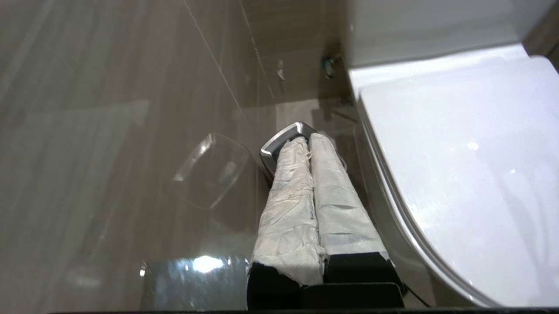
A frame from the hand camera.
(1) Length of the straight line joining the point at (402,147) and the point at (101,65)? In cm, please.
Solution: 52
(2) So how far away from us is the point at (451,120) in this picture? In cm, please.
Solution: 58
(3) How far does the point at (326,60) lie from the point of view of this shot? In cm, please.
Solution: 106
(4) Tell me how far into the scene the point at (485,76) sits, measured from the camera. In cm, please.
Solution: 61
